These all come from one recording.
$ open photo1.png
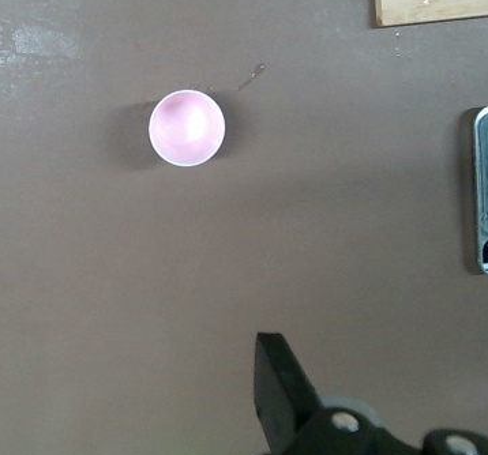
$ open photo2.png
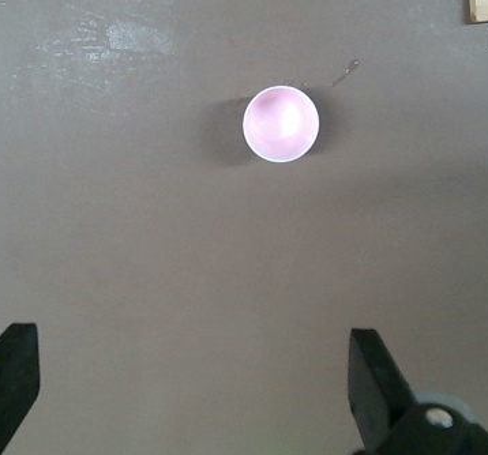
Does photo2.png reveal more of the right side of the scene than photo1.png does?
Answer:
no
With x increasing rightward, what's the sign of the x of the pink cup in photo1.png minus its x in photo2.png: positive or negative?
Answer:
negative
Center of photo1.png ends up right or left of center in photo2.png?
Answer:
right
